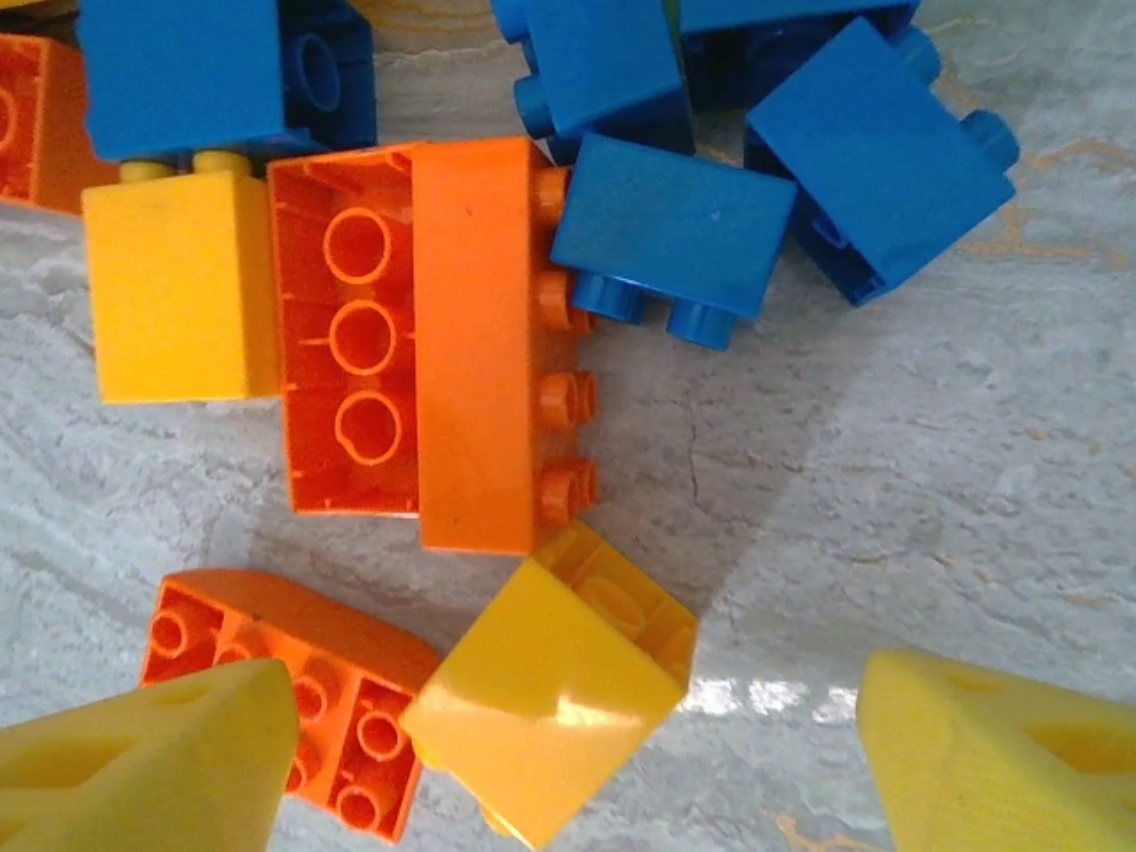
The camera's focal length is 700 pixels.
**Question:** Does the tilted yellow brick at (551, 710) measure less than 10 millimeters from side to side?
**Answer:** No.

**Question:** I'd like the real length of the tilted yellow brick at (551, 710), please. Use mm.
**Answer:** 48

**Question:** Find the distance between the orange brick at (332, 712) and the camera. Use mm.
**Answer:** 131

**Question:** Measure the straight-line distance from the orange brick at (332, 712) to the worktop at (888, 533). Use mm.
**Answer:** 109

